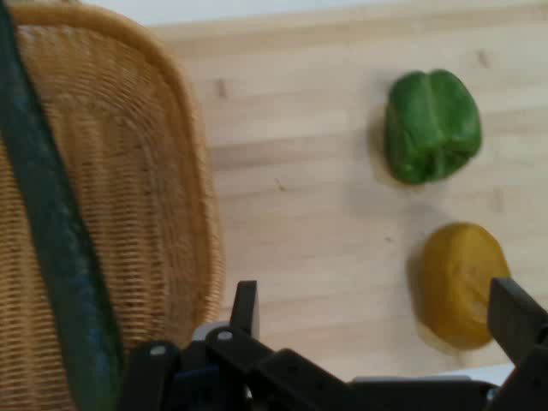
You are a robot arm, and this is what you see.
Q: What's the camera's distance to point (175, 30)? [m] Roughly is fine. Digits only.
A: 0.49
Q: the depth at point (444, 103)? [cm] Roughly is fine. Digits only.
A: 40
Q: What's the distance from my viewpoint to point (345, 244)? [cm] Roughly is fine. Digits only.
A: 43
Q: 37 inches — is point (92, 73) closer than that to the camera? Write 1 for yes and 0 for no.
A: 1
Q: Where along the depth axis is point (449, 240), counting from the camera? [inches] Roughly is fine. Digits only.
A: 15
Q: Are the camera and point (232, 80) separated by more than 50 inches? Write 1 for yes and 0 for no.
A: 0
